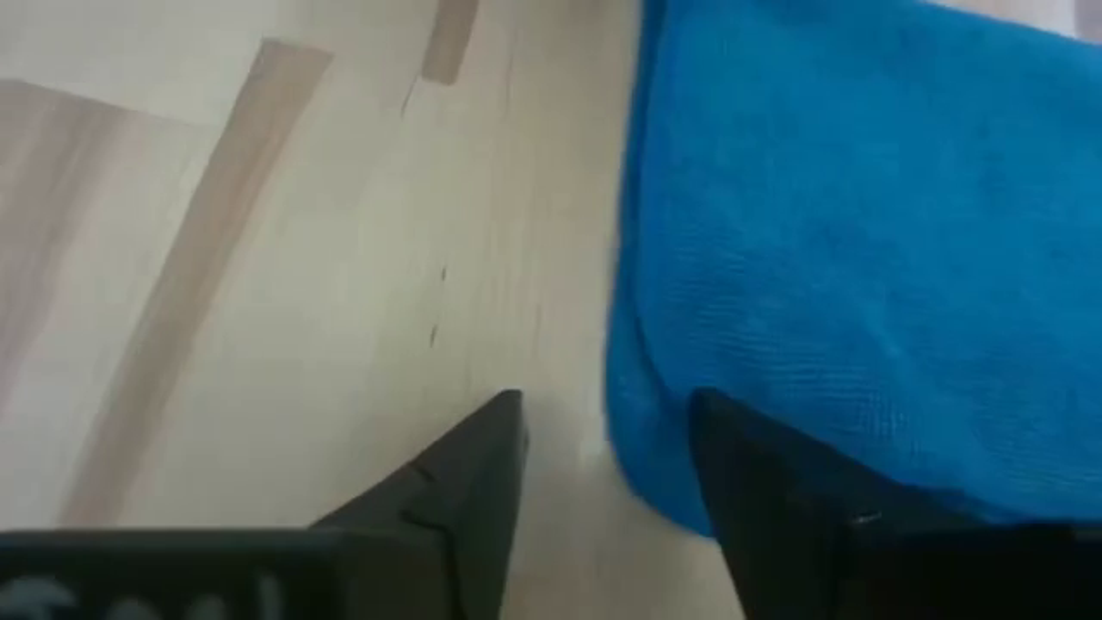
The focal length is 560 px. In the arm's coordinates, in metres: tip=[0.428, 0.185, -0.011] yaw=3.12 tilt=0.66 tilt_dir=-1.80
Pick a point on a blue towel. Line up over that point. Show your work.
Blue towel: at (858, 276)
Spot straight below the gripper: (602, 406)
Error right in the picture ~ 0.057 m
Error up in the picture ~ 0.029 m
Picture right, in the arm's axes = (cos(yaw), sin(yaw)) = (cos(3.12), sin(3.12)) = (-1.000, 0.022)
Picture up, in the arm's axes = (-sin(yaw), cos(yaw)) = (-0.022, -1.000)
Move = error right * picture right + error up * picture up = 0.057 * (-1.000, 0.022) + 0.029 * (-0.022, -1.000) = (-0.058, -0.028) m
New position = tip + move = (0.428, 0.185) + (-0.058, -0.028) = (0.370, 0.157) m
Distance to move = sqrt((-0.058)**2 + (-0.028)**2) = 0.064 m
Lined up already (within 0.02 m)? 0.064 >= 0.02, so no
